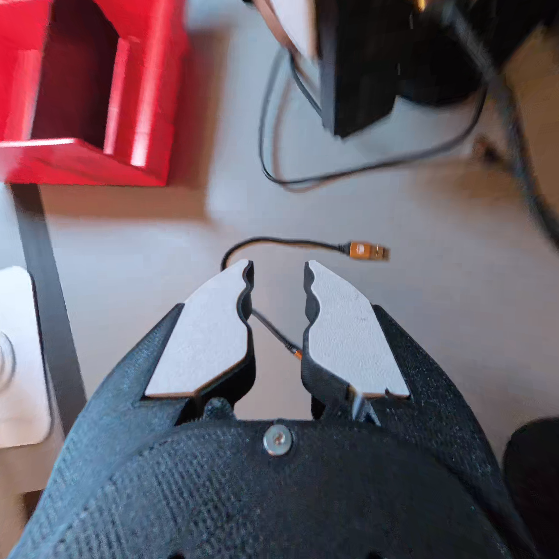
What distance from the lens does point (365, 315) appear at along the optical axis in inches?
3.49

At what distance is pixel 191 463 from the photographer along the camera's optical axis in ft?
0.152

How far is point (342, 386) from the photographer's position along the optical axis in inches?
2.55

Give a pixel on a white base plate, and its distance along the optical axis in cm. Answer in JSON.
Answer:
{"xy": [18, 348], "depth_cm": 30.5}

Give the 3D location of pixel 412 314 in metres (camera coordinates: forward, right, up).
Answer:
(0.215, 0.122, -0.032)

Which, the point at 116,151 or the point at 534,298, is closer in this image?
the point at 534,298

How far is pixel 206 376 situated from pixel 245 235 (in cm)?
20.1

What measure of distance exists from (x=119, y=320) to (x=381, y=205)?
31.8 centimetres

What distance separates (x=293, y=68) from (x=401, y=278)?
0.244 m

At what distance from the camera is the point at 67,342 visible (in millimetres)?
294

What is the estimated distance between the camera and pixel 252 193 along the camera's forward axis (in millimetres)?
253

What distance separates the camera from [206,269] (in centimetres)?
26.0

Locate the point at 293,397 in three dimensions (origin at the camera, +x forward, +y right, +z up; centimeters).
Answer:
(23.5, 1.4, -11.8)

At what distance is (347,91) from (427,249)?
148 mm

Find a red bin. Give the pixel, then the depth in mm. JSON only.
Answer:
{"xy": [84, 90], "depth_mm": 258}

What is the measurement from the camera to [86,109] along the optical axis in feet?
0.857

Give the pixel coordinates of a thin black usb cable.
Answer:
(272, 328)

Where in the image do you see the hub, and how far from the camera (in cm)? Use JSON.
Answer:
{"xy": [357, 75], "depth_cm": 13.1}

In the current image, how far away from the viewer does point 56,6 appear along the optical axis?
22.2 centimetres

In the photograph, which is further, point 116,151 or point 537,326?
point 116,151

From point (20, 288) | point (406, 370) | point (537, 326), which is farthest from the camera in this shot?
point (20, 288)
